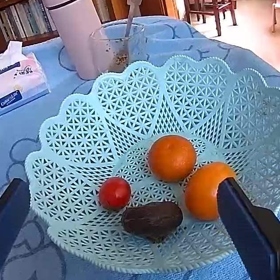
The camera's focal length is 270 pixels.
Q: Can you tell me which is farther away, the pink flask located at 71,28 or the dark fruit located at 152,220?
[1] the pink flask
[2] the dark fruit
A: 1
Q: Hey, how wide's the small tomato located at 114,193?
[1] 1.6 inches
[2] 1.0 inches
A: 2
Q: Who's closer to the camera, the tissue pack located at 9,90 or the small tomato located at 114,193?
[1] the tissue pack
[2] the small tomato
A: 2
Q: Not the pixel distance, the real one: how far is the tissue pack located at 9,90 from the small tomato located at 114,193?
[1] 5.4 inches
[2] 1.6 inches
[3] 10.0 inches
[4] 2.9 inches
A: 3
